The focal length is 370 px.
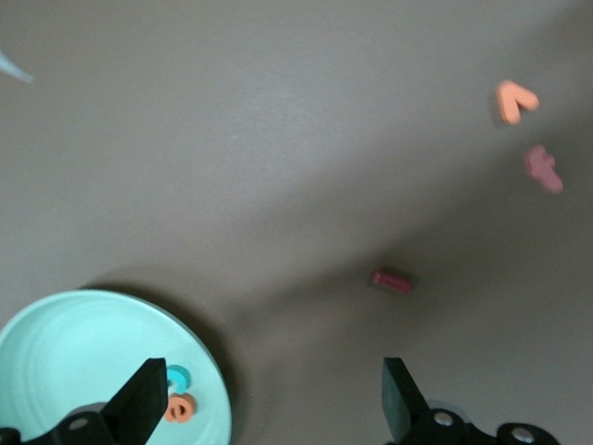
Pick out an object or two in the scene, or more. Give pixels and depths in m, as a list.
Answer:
- green plate [51, 347]: 0.300 m

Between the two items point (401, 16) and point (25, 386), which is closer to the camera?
point (401, 16)

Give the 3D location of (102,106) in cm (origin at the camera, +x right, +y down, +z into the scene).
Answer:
(-14.3, -8.5, 26.8)

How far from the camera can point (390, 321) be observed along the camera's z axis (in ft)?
0.92

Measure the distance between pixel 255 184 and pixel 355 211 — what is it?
77mm

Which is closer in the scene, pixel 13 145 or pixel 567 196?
pixel 567 196

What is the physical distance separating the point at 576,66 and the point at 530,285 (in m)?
0.15

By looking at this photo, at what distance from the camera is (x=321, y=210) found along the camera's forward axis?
269mm

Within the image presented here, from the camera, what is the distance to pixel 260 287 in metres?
0.28

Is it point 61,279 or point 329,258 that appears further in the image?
point 61,279

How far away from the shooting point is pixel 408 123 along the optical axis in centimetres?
25.4

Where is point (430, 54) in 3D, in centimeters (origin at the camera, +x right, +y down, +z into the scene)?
(9.0, -11.3, 24.5)

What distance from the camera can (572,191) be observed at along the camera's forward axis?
9.96 inches

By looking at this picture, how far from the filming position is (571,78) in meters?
0.24

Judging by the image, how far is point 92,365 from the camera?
0.989 feet

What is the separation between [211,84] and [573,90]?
0.807 feet

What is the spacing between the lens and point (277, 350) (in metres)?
0.29

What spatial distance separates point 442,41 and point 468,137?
6.6cm
